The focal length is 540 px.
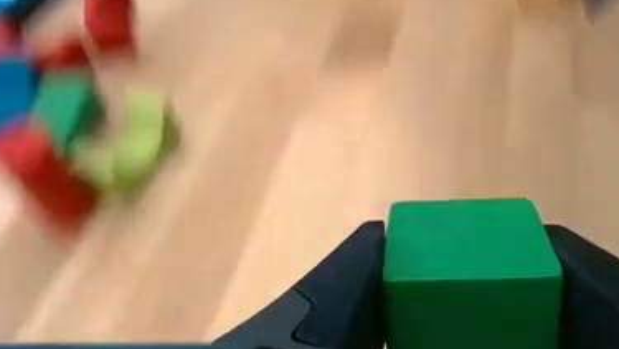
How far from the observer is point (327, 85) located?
387mm

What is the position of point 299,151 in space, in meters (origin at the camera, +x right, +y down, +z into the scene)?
(-0.005, -0.015, 0.353)

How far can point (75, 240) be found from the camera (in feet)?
1.084

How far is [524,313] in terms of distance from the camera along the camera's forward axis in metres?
0.083

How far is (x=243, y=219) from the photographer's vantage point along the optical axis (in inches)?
12.86

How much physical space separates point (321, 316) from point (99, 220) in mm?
295

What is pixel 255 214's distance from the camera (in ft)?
1.074

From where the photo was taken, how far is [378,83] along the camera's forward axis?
383mm

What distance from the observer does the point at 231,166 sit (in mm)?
351

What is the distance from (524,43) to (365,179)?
0.179 meters

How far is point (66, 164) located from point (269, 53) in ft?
0.542

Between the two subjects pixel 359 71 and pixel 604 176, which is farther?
pixel 359 71

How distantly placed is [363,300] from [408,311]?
0.015 m

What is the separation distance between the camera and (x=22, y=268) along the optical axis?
1.060ft

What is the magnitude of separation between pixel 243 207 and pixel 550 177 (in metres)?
0.191

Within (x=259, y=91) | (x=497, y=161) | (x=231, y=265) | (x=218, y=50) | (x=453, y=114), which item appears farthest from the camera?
(x=218, y=50)

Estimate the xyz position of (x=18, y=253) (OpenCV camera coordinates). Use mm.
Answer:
(-159, 44, 329)

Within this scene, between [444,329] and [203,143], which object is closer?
[444,329]

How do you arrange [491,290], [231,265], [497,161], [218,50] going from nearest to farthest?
1. [491,290]
2. [231,265]
3. [497,161]
4. [218,50]

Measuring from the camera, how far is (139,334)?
0.291 m

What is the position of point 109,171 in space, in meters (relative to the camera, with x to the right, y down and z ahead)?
(-0.113, -0.002, 0.333)

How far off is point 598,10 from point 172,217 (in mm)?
366
